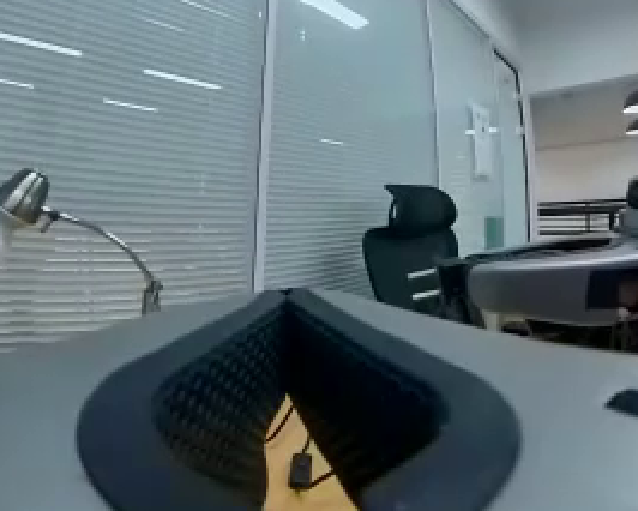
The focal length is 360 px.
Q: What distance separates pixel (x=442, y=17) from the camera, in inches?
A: 70.7 inches
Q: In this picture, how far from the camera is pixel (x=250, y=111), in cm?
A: 96.0 centimetres
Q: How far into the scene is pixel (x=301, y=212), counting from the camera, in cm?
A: 115.2 centimetres
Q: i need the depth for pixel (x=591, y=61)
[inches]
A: 108.6 inches
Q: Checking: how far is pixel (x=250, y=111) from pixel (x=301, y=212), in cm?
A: 35.9 centimetres
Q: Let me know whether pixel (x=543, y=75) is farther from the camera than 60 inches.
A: yep
